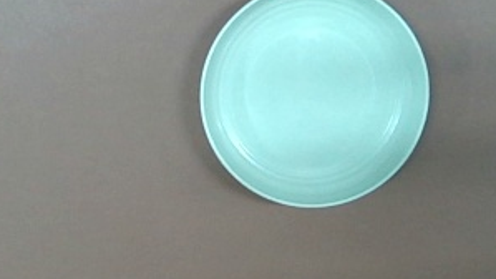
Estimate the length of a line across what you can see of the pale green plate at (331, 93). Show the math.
Actual size ≈ 18.4 cm
Edge pixels: (201, 93), (428, 93)
Size in the image = 428 - 201 = 227 px
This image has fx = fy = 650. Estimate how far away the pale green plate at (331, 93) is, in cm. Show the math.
Distance from the camera = focal length · actual size / size in the image = 650 · 18.4 / 227 = 52.7 cm
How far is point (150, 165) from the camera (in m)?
0.556
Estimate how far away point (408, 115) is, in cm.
52.6
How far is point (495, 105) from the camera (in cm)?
53.4
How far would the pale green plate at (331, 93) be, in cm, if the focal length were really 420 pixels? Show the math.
Distance from the camera = focal length · actual size / size in the image = 420 · 18.4 / 227 = 34.0 cm
